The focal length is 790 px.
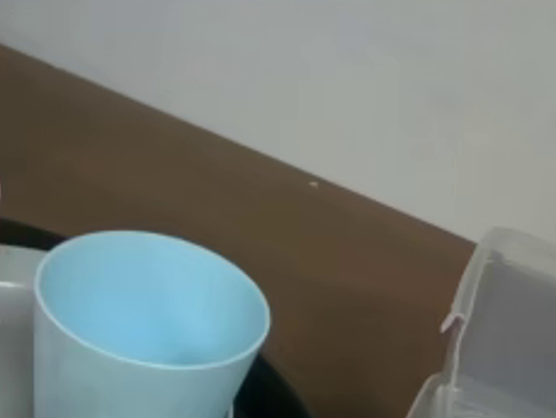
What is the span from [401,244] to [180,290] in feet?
0.993

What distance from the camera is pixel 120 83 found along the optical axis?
0.684m

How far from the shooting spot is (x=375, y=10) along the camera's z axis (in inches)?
23.30

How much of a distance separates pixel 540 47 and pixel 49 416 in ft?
1.404

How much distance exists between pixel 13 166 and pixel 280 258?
175 mm

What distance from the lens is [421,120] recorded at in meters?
0.606

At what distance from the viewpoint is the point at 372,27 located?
1.958ft

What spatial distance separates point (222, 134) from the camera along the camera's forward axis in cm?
66.9

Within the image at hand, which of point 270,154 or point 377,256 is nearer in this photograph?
point 377,256

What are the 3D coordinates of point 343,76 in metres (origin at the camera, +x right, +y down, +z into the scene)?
(0.053, -0.101, 0.616)

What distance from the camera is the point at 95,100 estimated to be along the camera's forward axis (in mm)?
661

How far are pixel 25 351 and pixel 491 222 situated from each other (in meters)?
0.378

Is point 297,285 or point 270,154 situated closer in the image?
point 297,285

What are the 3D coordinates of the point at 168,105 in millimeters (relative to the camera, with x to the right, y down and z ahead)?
(-85, -82, 676)

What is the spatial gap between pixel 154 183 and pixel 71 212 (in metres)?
0.076

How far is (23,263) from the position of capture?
401 millimetres

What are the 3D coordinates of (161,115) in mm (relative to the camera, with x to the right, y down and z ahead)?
(-90, -74, 671)

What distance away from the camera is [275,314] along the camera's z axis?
45.7 cm

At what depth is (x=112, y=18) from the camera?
667 mm

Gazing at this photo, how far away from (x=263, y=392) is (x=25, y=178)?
23.8cm
